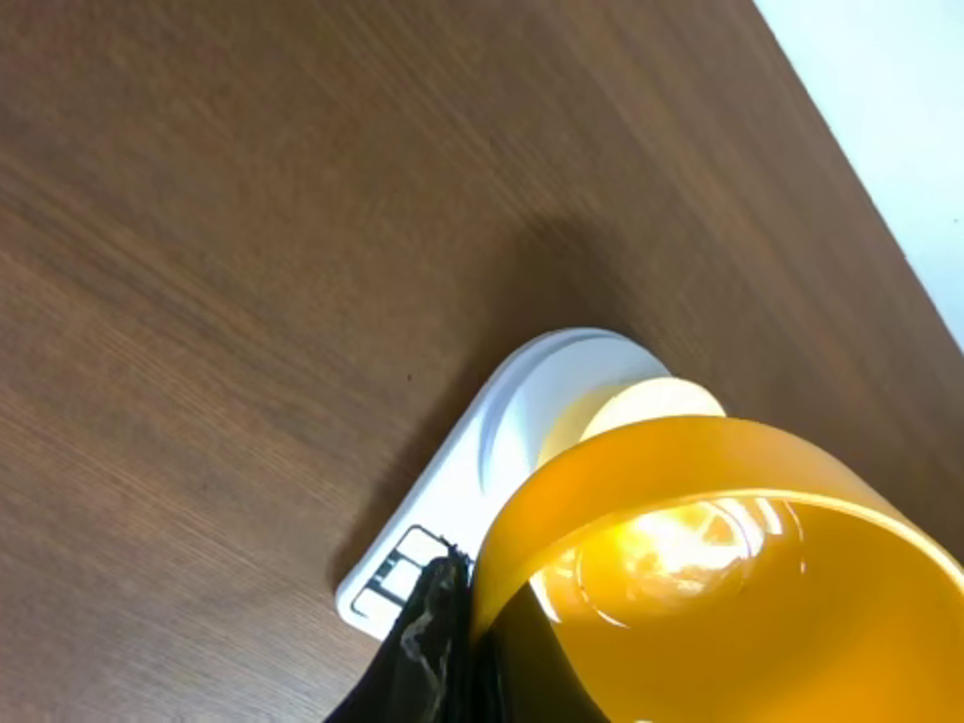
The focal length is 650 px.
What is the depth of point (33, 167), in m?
0.270
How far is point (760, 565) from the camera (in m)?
0.111
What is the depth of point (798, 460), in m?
0.086
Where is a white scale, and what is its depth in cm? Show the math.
Position in the image: (573, 362)
Edges: (335, 604), (621, 336)
Size in the image = sqrt((621 - 335)^2 + (604 - 336)^2) = 392 px
Physical size ≈ 21.3 cm
Depth = focal length * physical size / size in the image = 650 * 21.3 / 392 = 35.3 cm
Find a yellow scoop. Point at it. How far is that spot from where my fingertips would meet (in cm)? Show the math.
Where the fingertips would meet: at (481, 593), depth ≈ 9.5 cm
Yellow scoop: at (756, 601), depth ≈ 11.2 cm
Forward = object depth - fingertip depth = 11.2 - 9.5 = 1.7 cm
Right of the fingertips ≈ 4.7 cm
Down from the fingertips ≈ 0.8 cm
Distance = sqrt(forward^2 + right^2 + down^2) = sqrt(1.7^2 + 4.7^2 + 0.8^2) = 5.1 cm
